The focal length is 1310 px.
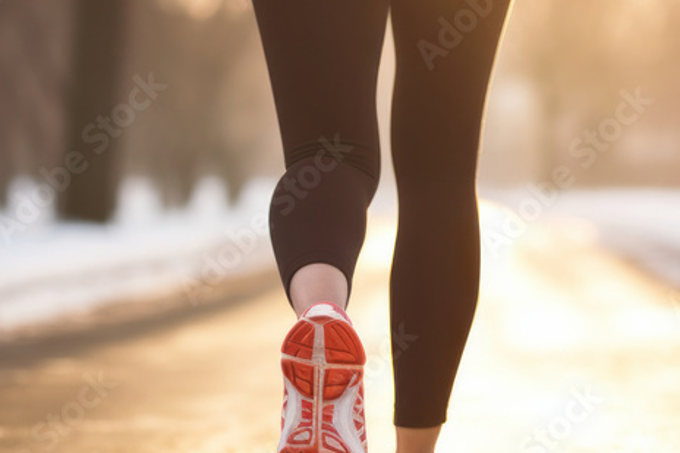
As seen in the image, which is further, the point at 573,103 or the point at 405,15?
the point at 573,103

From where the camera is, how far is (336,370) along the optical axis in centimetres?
225

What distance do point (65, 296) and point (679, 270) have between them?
650 centimetres

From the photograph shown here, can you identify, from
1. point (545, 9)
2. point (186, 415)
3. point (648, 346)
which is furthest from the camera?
point (545, 9)

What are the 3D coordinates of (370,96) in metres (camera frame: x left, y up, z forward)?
(-0.06, 0.25, 2.54)

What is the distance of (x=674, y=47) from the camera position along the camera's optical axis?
45231 millimetres

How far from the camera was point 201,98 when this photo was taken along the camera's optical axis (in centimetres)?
3071

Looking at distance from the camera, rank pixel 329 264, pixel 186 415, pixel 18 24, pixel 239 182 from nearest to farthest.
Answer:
pixel 329 264, pixel 186 415, pixel 18 24, pixel 239 182

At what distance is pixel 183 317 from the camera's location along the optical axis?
921cm

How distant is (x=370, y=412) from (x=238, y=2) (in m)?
26.7

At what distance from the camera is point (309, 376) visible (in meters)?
2.26

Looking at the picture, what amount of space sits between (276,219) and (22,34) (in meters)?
27.5

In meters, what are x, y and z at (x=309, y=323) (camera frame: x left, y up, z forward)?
(0.05, -0.17, 2.27)

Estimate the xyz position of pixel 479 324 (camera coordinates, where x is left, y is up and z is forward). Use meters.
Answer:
(-0.89, -0.62, 8.26)

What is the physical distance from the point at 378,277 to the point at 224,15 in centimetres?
1867

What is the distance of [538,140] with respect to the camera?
53.3m

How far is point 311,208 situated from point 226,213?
1217 inches

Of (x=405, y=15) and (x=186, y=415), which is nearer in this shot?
(x=405, y=15)

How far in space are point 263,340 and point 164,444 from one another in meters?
3.44

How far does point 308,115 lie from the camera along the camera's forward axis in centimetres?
251

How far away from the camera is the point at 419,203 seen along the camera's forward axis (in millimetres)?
2643

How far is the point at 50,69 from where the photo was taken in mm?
29703
